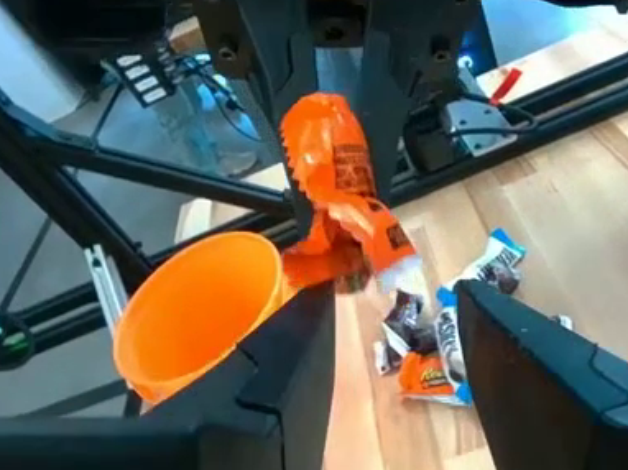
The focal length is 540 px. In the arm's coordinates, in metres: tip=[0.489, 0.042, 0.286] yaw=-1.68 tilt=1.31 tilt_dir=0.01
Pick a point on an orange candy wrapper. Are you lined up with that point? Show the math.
Orange candy wrapper: at (357, 245)
Going straight down, the gripper lands at: (413, 310)
Offset right in the picture ≈ -0.006 m
Offset up in the picture ≈ 0.006 m
Picture right, in the arm's axes = (cos(yaw), sin(yaw)) = (cos(-1.68), sin(-1.68)) = (-0.109, -0.994)
Picture up, in the arm's axes = (-sin(yaw), cos(yaw)) = (0.994, -0.109)
Move = offset right * picture right + offset up * picture up = -0.006 * (-0.109, -0.994) + 0.006 * (0.994, -0.109) = (0.007, 0.005) m
Goal = tip + move = (0.489, 0.042) + (0.007, 0.005) = (0.496, 0.047) m
Length of the move = sqrt(0.007^2 + 0.005^2) = 0.009 m
Lined up (within 0.02 m)? 0.009 < 0.02, so yes
